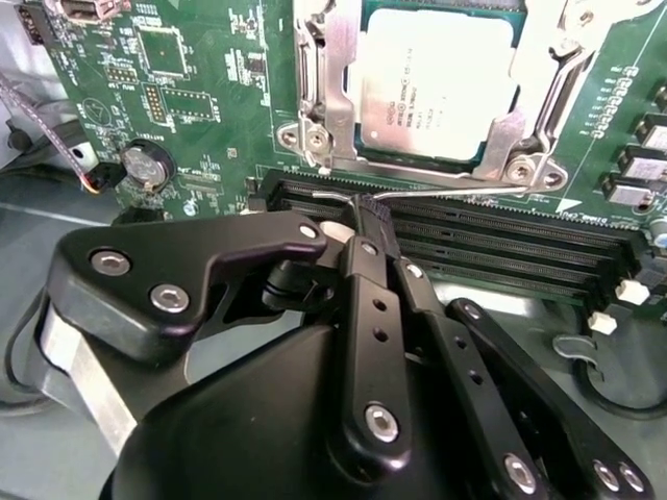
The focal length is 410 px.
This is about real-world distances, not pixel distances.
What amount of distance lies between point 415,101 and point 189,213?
4.83 inches

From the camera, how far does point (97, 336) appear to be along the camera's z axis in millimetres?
70

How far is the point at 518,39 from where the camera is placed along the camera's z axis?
0.354 ft

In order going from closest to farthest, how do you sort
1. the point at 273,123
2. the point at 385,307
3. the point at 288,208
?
1. the point at 385,307
2. the point at 273,123
3. the point at 288,208

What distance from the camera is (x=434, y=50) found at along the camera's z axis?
0.113m

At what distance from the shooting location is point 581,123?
0.410ft

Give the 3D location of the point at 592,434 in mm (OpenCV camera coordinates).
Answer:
(53, 38, 83)

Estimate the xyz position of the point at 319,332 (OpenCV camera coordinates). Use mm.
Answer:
(-3, 18, 86)

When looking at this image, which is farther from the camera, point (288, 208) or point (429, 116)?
point (288, 208)

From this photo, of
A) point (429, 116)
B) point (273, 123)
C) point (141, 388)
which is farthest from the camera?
point (273, 123)

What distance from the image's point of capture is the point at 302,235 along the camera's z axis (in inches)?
4.29

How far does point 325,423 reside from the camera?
0.220ft

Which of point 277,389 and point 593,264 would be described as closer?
point 277,389

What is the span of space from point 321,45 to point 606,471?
124 mm

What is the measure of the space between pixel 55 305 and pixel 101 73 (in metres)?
0.121

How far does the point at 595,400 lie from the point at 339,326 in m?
0.125

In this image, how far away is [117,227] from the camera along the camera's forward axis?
0.267 feet

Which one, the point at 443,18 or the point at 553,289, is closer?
the point at 443,18

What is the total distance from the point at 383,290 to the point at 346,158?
64 mm

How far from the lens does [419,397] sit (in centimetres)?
8.2

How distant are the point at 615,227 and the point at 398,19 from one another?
107 mm

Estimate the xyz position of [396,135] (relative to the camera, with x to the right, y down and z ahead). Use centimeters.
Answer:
(2.1, -3.6, 13.4)

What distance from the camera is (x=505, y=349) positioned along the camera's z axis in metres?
0.105
